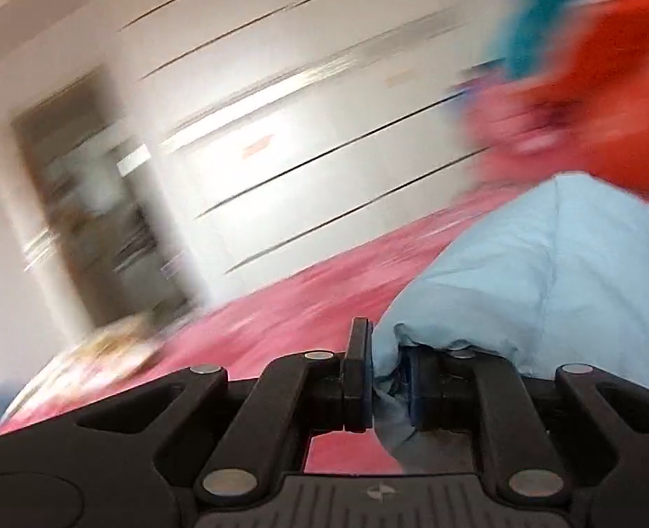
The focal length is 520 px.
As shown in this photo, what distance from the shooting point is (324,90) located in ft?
7.624

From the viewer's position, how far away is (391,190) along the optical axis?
94.30 inches

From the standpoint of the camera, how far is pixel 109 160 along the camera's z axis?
282.0 centimetres

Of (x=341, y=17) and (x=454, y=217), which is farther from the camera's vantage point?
(x=341, y=17)

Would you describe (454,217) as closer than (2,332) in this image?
Yes

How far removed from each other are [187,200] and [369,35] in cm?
116.3

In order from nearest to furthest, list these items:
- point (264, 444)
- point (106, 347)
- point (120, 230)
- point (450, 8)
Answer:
point (264, 444) < point (106, 347) < point (450, 8) < point (120, 230)

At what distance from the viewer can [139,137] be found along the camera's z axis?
108.59 inches

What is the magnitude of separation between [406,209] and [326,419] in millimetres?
2352

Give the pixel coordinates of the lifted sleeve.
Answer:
(613,294)

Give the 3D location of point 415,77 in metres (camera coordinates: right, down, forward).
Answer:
(0.415, -0.868, 2.305)

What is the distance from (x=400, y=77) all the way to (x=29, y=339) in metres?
2.335

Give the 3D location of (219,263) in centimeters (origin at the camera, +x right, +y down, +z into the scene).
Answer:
(-50.4, 0.3, 249.8)

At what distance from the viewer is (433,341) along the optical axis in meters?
0.110

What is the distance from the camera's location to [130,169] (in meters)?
2.819

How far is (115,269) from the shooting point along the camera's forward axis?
2920 mm

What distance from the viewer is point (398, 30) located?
226.7cm

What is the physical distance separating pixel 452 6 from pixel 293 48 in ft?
2.599
